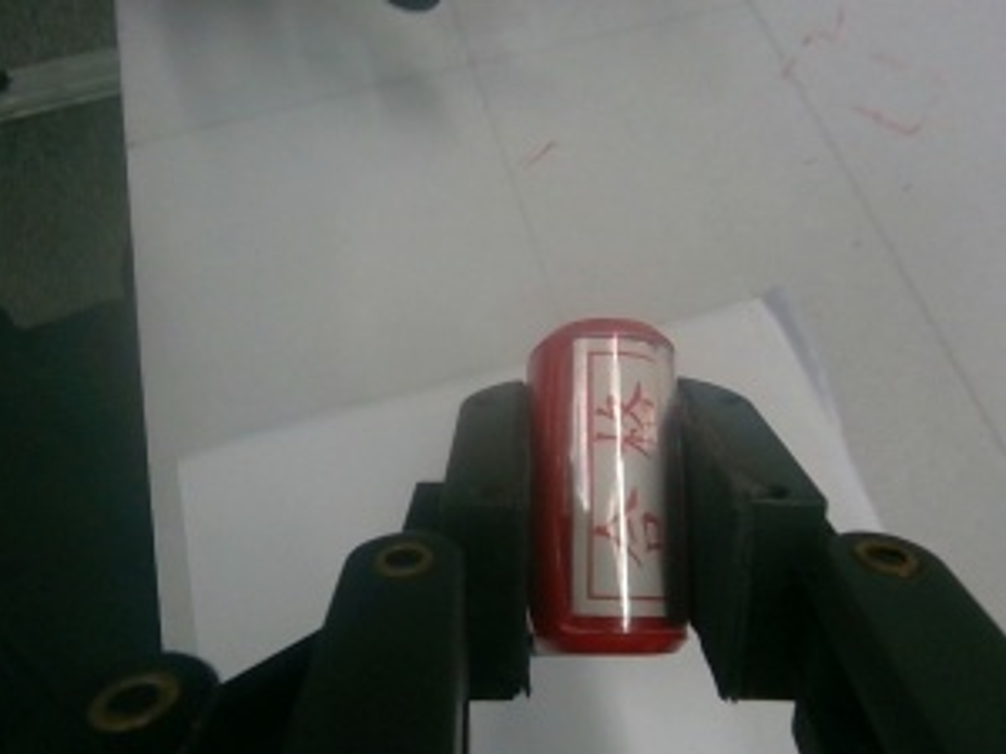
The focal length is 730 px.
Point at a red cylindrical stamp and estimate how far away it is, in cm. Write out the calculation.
Location: (608, 578)
Edges: (608, 320), (608, 651)
Span in pixels = 651 − 320 = 331 px
Actual span ≈ 4.3 cm
Depth = focal length × actual span ÷ span in pixels = 730 × 4.3 ÷ 331 = 9.5 cm
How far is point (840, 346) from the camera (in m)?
0.18
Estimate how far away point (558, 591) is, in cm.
8.7
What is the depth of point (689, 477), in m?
0.09
